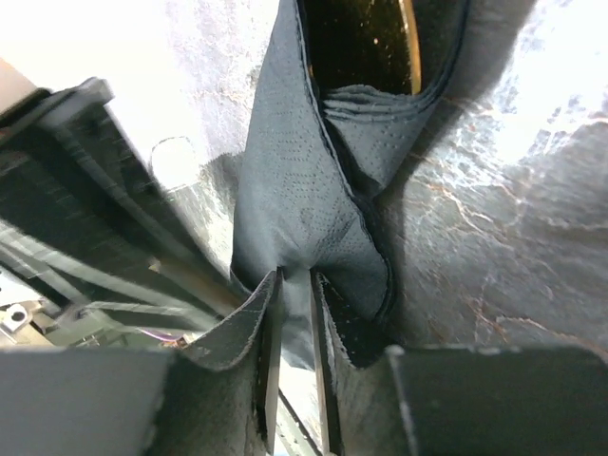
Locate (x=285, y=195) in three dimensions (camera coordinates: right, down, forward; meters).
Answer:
(-0.006, -0.011, 0.125)

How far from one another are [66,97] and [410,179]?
128 mm

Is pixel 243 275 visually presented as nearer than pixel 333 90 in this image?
No

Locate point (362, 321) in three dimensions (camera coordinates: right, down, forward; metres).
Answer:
(0.015, 0.024, 0.095)

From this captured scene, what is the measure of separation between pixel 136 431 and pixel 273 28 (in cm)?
9.7

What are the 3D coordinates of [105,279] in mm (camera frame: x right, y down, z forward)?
(-76, 20, 142)

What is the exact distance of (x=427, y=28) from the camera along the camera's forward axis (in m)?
0.067

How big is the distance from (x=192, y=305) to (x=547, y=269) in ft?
0.428

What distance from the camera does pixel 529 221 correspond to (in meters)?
0.067

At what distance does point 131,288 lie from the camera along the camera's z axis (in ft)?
0.484

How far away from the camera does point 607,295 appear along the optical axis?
0.199ft

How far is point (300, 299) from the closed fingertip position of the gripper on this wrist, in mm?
13

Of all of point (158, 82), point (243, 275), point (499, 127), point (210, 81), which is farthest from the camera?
point (158, 82)

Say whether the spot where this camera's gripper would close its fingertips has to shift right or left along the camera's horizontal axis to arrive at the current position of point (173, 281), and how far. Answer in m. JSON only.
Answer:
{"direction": "left", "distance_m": 0.052}

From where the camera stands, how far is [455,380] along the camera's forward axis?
0.032 m

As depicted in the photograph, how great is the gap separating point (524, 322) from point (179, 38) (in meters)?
0.179

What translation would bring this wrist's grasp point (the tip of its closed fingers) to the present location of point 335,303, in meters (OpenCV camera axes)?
(0.012, 0.001, -0.041)

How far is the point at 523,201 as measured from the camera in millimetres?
66

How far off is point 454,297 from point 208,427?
6.8 centimetres

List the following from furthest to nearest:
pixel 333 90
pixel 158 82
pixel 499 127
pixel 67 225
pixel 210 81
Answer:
pixel 158 82 → pixel 210 81 → pixel 67 225 → pixel 333 90 → pixel 499 127

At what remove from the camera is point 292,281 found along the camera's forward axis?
0.510ft

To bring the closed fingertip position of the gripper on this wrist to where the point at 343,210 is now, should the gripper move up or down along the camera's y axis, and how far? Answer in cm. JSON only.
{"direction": "up", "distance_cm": 2.6}

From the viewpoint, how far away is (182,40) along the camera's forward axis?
0.560 ft

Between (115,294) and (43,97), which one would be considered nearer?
(43,97)

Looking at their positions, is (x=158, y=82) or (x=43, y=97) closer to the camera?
(x=43, y=97)

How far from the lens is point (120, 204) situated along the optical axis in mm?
146

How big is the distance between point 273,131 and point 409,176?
0.047 metres
